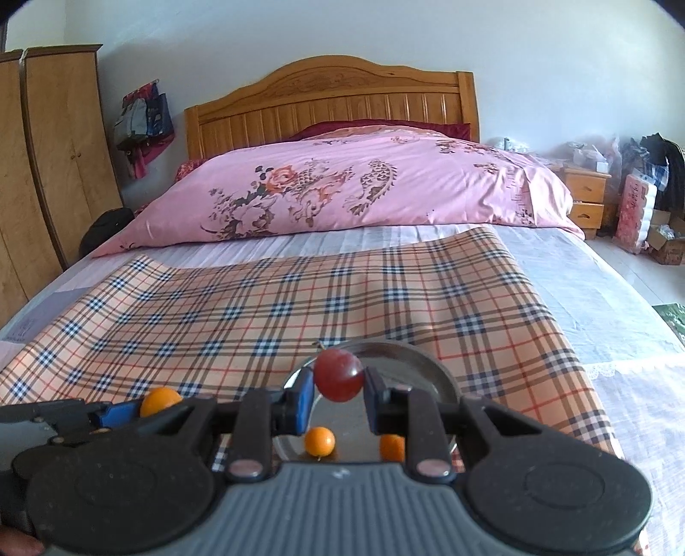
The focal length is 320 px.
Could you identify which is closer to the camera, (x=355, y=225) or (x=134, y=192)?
(x=355, y=225)

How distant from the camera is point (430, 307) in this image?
477 millimetres

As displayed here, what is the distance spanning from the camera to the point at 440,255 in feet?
2.081

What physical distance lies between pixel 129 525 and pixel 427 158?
1144mm

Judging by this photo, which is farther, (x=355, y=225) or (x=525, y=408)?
(x=355, y=225)

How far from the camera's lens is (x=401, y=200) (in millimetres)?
869

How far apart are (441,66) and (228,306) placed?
77.34 inches

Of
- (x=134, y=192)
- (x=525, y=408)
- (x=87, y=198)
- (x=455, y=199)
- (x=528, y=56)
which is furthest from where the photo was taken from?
(x=134, y=192)

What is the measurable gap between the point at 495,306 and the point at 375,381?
0.375 meters

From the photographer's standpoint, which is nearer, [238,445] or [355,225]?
[238,445]

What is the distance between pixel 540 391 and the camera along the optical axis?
297mm

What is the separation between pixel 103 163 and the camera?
5.893 ft

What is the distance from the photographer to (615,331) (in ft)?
1.330

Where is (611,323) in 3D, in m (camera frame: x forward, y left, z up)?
(0.426, -0.488, -0.041)

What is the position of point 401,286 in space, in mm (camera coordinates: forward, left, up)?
(537, -102, 25)

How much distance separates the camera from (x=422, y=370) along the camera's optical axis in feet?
1.228

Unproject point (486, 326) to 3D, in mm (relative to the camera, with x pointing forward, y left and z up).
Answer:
(403, -196, -35)

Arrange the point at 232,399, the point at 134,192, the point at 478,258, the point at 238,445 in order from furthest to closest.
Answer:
1. the point at 134,192
2. the point at 478,258
3. the point at 232,399
4. the point at 238,445

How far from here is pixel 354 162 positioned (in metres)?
0.933

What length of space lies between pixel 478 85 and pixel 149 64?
2.406 meters

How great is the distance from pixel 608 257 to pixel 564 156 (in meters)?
0.807

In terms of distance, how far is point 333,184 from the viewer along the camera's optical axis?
2.901 ft

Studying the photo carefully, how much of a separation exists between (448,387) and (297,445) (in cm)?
18.0
